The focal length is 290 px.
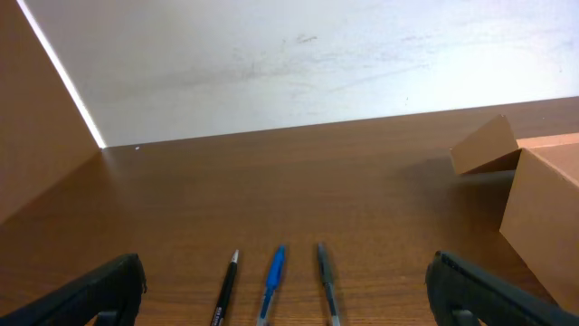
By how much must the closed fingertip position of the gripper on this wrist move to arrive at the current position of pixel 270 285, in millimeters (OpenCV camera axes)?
(-18, 82, 183)

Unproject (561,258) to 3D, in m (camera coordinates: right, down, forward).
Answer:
(0.206, 0.072, 0.221)

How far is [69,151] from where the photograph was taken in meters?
0.614

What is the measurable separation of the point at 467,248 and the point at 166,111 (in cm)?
60.3

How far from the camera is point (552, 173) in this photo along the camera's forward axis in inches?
8.71

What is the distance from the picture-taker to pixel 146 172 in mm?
552

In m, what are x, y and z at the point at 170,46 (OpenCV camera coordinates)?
(-0.233, -0.228, 0.567)

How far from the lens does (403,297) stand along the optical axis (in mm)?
257

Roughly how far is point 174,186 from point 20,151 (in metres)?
0.298

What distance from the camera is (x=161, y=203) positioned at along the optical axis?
45.2 centimetres

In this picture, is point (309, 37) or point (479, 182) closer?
point (479, 182)

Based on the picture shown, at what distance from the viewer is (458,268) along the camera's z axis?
0.079 metres

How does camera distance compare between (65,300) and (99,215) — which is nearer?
(65,300)

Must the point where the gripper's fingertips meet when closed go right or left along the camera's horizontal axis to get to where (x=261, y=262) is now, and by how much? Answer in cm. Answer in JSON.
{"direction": "left", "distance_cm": 3.0}

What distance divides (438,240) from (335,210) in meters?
0.121

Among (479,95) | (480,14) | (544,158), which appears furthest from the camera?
(479,95)

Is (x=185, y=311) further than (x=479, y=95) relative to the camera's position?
No

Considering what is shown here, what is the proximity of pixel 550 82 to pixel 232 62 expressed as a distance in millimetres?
598

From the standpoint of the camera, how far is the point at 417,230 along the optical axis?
0.323 metres

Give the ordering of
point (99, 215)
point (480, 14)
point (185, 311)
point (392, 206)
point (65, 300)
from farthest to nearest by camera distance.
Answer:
point (480, 14) > point (99, 215) > point (392, 206) > point (185, 311) > point (65, 300)

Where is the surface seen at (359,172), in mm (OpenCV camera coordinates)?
(103, 13, 440)

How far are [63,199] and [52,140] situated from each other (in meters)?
0.149

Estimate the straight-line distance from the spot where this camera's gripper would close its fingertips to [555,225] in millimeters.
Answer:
240

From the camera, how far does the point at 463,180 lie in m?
0.384

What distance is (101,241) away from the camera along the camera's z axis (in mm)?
392

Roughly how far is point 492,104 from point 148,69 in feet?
2.260

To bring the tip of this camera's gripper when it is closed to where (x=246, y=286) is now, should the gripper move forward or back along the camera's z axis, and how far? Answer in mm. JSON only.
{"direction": "forward", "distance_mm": 197}
